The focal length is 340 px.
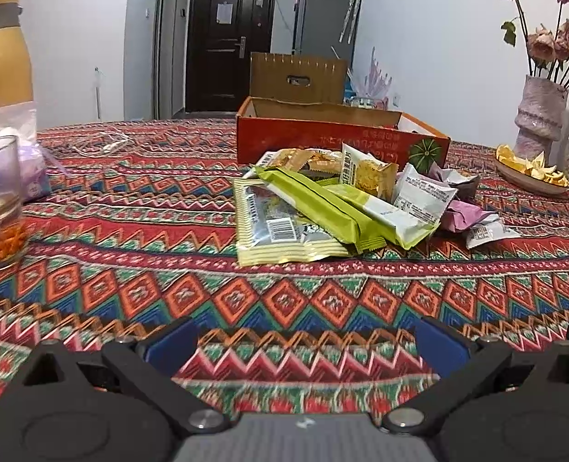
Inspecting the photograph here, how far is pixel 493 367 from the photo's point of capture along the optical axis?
7.0cm

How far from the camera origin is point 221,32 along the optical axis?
13.214ft

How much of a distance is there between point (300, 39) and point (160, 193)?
9.471ft

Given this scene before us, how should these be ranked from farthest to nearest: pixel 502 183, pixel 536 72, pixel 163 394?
pixel 536 72
pixel 502 183
pixel 163 394

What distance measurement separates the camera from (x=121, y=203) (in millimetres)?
348

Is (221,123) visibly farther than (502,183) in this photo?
Yes

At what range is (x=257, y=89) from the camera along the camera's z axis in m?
1.240

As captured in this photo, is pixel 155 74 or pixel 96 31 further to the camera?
pixel 155 74

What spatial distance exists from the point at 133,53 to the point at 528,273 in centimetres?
310.7

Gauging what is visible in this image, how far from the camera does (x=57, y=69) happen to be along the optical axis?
219.0 cm

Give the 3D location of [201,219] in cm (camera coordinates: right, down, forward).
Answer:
(-8.2, -1.2, 33.0)

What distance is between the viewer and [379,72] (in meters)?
2.149

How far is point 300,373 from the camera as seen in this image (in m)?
0.180

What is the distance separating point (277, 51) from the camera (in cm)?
422.3

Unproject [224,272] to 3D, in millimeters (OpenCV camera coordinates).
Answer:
(-46, 31, 258)

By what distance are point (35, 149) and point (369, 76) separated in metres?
2.479

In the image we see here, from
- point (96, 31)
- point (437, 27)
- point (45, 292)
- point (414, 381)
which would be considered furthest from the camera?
point (96, 31)

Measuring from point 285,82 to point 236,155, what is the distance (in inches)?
34.16

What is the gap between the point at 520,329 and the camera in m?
0.209

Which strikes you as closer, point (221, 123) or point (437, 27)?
point (221, 123)

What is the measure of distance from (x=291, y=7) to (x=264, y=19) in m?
0.401

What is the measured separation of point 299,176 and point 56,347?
0.953ft

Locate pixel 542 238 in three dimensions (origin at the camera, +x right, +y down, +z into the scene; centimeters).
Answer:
(32.8, 0.8, 34.6)
